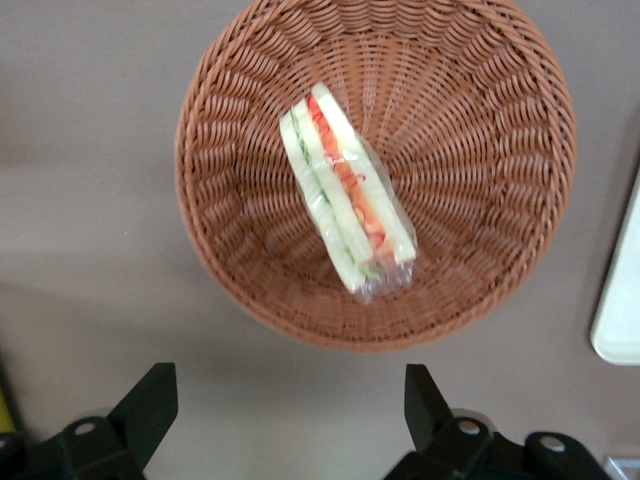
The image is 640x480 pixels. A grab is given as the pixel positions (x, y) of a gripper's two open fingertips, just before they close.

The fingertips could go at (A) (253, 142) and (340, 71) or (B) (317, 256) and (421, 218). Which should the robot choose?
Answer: B

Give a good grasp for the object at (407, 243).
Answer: [[307, 249], [421, 207]]

